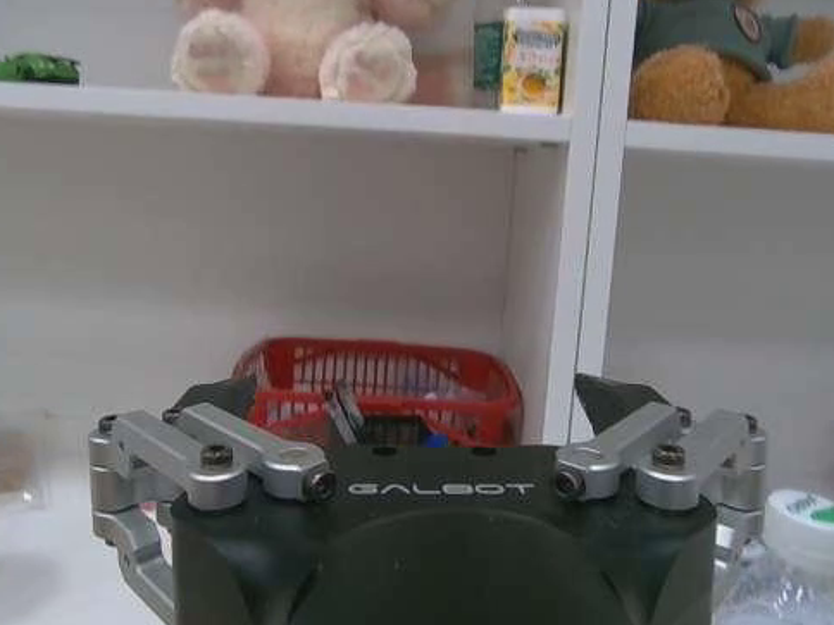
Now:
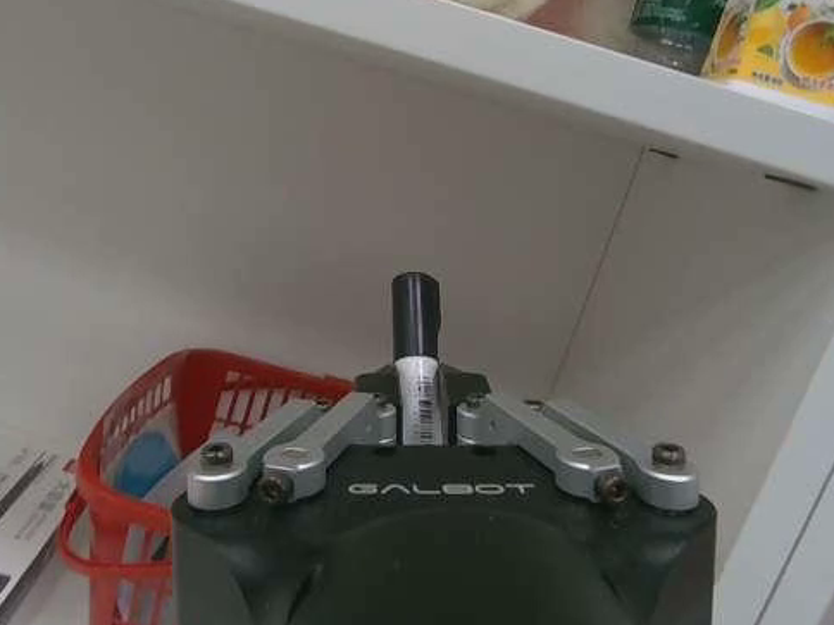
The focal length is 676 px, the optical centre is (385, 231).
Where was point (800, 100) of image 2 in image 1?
[531, 108]
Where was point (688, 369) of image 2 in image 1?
[540, 253]
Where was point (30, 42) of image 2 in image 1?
[132, 174]
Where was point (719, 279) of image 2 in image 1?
[543, 203]
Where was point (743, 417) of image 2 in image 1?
[553, 257]
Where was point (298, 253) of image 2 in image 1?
[323, 266]
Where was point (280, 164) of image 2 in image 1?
[300, 213]
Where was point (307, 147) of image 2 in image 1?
[314, 198]
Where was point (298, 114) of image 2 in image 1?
[305, 180]
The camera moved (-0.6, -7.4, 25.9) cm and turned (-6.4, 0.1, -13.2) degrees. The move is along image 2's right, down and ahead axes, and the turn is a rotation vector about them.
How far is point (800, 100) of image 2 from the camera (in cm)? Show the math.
Match in image 1: (531, 108)
Lens distortion: small
Corrected for the turn = (531, 108) rotated by (6.4, -0.1, 13.2) degrees = (567, 67)
Parallax in x = 567 - 800 = -233 px
Pixels from centre = 567 - 385 = 182 px
Depth = (focal length · move right - pixels from centre · move ahead) / parallax = (676 · (-0.6) - 182 · 25.9) / (-233) = (-405.6 - 4713.8) / (-233) = -5119.4 / (-233) = 22.0 cm
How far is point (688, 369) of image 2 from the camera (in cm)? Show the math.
Match in image 1: (540, 253)
Lens distortion: small
Corrected for the turn = (540, 253) rotated by (6.4, -0.1, 13.2) degrees = (538, 213)
Parallax in y = 213 - 369 = -156 px
Pixels from centre = 213 - 231 = -18 px
Depth = (focal length · move down - pixels from centre · move ahead) / parallax = (676 · (-7.4) - (-18) · 25.9) / (-156) = (-5002.4 - (-466.2)) / (-156) = -4536.2 / (-156) = 29.1 cm
